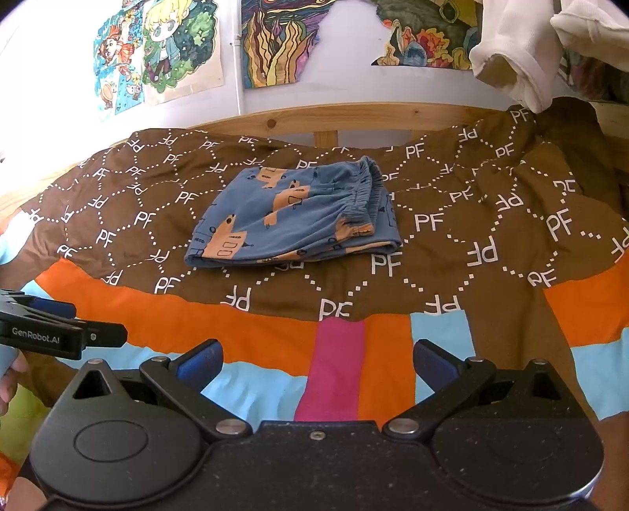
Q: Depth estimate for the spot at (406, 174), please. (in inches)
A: 16.7 in
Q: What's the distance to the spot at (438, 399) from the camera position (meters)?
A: 0.066 m
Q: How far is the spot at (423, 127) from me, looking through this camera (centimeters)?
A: 47.9 cm
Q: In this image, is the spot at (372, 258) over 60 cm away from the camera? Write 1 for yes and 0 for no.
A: 0
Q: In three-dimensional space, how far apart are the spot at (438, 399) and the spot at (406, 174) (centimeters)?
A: 41.6 cm
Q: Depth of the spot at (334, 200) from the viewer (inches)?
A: 12.2 in
